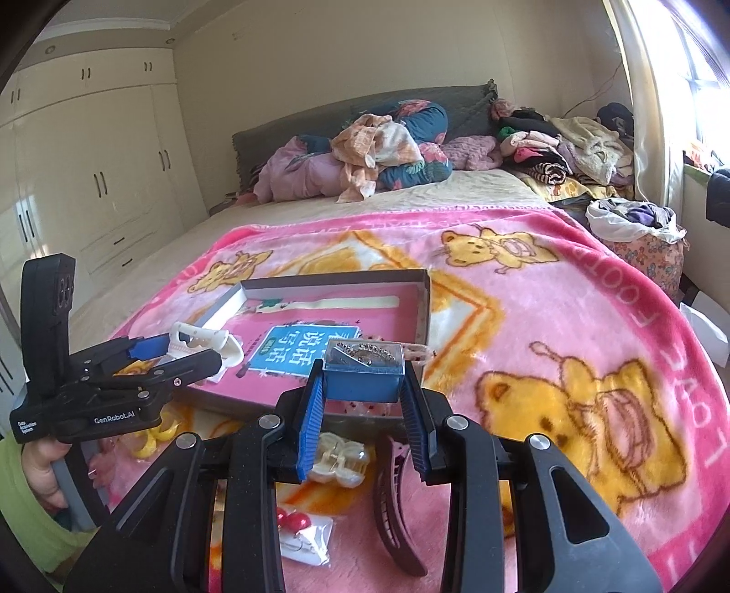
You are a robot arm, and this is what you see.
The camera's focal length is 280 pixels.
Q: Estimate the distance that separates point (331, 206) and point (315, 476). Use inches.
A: 41.0
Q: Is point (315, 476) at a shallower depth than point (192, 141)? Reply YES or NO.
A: YES
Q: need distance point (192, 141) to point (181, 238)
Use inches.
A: 70.4
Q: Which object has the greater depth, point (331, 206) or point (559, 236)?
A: point (331, 206)
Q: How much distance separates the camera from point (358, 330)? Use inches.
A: 12.9
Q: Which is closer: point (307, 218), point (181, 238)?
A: point (307, 218)
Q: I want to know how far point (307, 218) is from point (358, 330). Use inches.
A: 29.6
